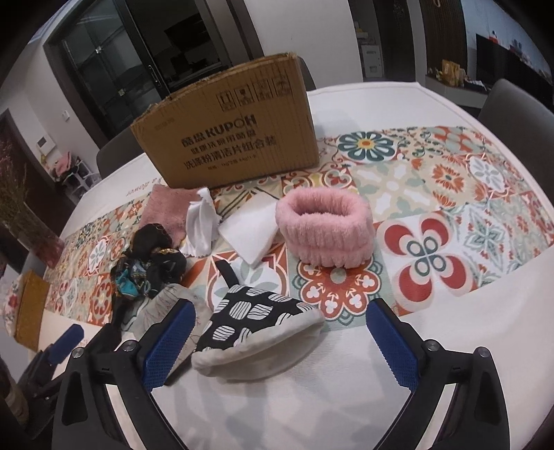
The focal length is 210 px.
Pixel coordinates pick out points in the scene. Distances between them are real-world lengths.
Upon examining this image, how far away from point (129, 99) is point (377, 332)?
76.66 inches

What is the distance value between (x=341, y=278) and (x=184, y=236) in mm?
207

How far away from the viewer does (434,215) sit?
19.0 cm

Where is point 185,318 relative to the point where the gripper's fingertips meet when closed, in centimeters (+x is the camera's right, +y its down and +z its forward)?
(-5.0, 0.5, -3.2)

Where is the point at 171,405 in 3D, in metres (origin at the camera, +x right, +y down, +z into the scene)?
(-0.110, 0.169, 0.146)

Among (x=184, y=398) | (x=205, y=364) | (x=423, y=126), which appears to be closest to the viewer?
(x=205, y=364)

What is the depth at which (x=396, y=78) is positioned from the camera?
2.10 meters

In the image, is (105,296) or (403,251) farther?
(105,296)

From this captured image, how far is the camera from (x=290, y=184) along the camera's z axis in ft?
0.89

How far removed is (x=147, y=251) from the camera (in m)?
0.23

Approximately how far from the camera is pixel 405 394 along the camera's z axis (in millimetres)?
112

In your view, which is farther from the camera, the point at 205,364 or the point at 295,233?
the point at 295,233

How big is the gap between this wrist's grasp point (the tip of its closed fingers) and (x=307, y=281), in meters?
0.07

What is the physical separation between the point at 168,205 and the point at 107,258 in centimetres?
19.5

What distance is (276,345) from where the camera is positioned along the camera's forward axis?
13.5 cm

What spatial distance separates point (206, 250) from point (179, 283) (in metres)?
0.05

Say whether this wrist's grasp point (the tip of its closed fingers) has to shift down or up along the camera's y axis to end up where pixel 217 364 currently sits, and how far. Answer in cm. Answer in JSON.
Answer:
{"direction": "down", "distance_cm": 5.0}

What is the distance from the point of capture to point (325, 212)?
180 millimetres

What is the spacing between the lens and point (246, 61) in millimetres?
1068

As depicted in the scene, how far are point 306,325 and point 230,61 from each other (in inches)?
66.67

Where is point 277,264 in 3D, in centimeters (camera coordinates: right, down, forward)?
(-0.3, 2.6, 21.1)

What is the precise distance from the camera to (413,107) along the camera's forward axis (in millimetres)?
336

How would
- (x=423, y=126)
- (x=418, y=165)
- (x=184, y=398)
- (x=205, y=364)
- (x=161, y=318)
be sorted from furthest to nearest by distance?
(x=423, y=126) > (x=418, y=165) > (x=161, y=318) > (x=184, y=398) > (x=205, y=364)

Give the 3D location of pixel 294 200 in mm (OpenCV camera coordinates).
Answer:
(12, -33, 185)

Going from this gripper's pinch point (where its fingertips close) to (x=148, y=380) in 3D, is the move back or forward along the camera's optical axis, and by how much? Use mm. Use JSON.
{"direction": "back", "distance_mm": 73}

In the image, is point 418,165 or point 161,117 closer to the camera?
point 161,117

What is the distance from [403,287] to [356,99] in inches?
17.55
